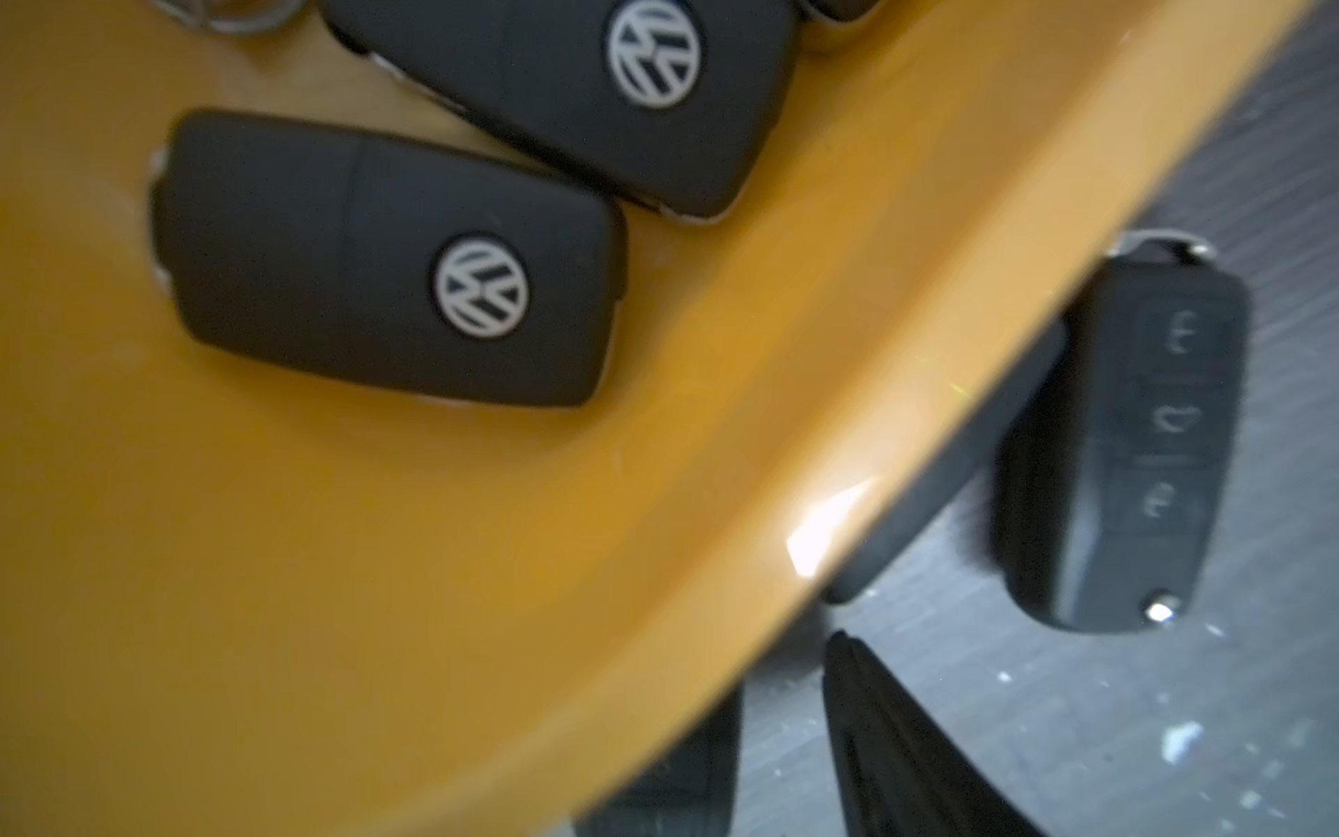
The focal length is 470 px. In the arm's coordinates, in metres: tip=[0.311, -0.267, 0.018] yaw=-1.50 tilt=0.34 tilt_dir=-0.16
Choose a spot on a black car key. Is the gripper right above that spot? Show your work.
Black car key: at (429, 236)
Where the gripper would land: (681, 669)
Error right in the image ≈ -0.035 m
Error up in the image ≈ 0.075 m
Image right, in the arm's axes = (cos(yaw), sin(yaw)) = (cos(-1.50), sin(-1.50)) = (0.071, -0.997)
Image up, in the arm's axes = (-sin(yaw), cos(yaw)) = (0.997, 0.071)
Move = error right × image right + error up × image up = -0.035 × (0.071, -0.997) + 0.075 × (0.997, 0.071) = (0.072, 0.040) m
Target = tip + move = (0.311, -0.267) + (0.072, 0.040) = (0.383, -0.227) m
Length of the move = √(0.072² + 0.040²) = 0.082 m
Lined up (within 0.02 m)? 0.082 ≥ 0.02, so no
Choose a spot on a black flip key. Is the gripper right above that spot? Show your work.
Black flip key: at (1118, 451)
Where the gripper would land: (681, 669)
Error right in the image ≈ 0.069 m
Error up in the image ≈ 0.045 m
Image right, in the arm's axes = (cos(yaw), sin(yaw)) = (cos(-1.50), sin(-1.50)) = (0.071, -0.997)
Image up, in the arm's axes = (-sin(yaw), cos(yaw)) = (0.997, 0.071)
Move = error right × image right + error up × image up = 0.069 × (0.071, -0.997) + 0.045 × (0.997, 0.071) = (0.050, -0.066) m
Target = tip + move = (0.311, -0.267) + (0.050, -0.066) = (0.361, -0.333) m
Length of the move = √(0.050² + (-0.066)²) = 0.083 m
Lined up (within 0.02 m)? 0.083 ≥ 0.02, so no
